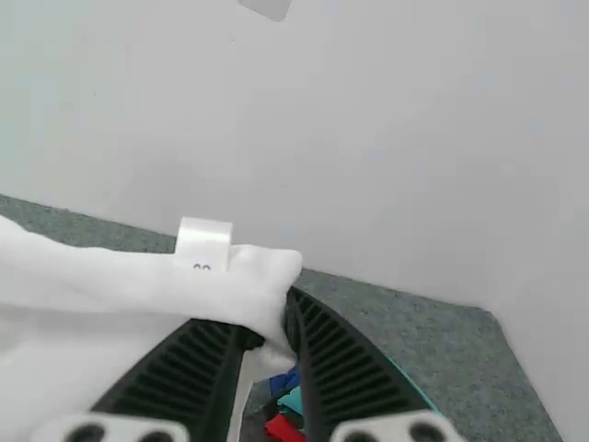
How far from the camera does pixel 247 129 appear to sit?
0.542 m

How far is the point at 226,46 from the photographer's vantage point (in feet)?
1.593

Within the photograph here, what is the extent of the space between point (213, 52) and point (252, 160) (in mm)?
142

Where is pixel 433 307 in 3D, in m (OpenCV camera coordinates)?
(0.204, 0.133, 0.648)

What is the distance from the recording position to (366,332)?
1.838 feet

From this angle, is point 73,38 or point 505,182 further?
point 505,182

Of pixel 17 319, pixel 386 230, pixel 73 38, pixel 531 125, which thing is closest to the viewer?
pixel 17 319

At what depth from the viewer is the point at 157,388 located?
8.5 centimetres

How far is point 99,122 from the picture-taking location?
53.0 cm

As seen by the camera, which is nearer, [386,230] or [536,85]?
[536,85]

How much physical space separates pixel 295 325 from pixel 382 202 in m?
0.511

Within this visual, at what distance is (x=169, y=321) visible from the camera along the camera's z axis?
125 mm

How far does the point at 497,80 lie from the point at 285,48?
26.4 cm

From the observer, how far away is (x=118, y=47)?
48.3 centimetres

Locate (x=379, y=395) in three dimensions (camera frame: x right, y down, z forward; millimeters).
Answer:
(16, 36, 86)

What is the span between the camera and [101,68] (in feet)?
1.622

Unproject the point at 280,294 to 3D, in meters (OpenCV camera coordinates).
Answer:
(-0.007, 0.022, 0.124)

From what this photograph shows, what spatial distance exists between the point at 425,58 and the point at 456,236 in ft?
0.911

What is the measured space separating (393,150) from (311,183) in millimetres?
121

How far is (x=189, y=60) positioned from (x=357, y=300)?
0.393 meters

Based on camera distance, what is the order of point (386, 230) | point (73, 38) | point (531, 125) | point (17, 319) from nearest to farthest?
1. point (17, 319)
2. point (73, 38)
3. point (531, 125)
4. point (386, 230)

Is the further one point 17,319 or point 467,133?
point 467,133

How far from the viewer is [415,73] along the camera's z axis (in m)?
0.508
